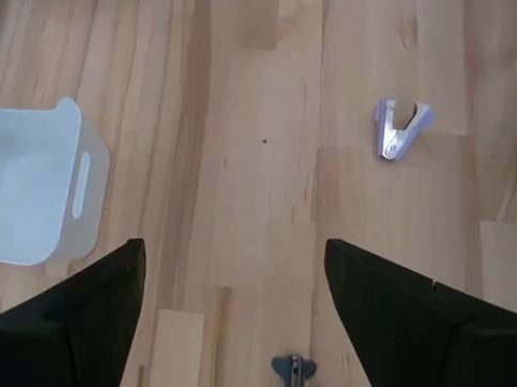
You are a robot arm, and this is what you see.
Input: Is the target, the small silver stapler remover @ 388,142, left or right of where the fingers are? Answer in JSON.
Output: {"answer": "right"}
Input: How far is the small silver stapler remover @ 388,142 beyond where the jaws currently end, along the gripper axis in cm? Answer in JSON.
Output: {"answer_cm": 21.6}
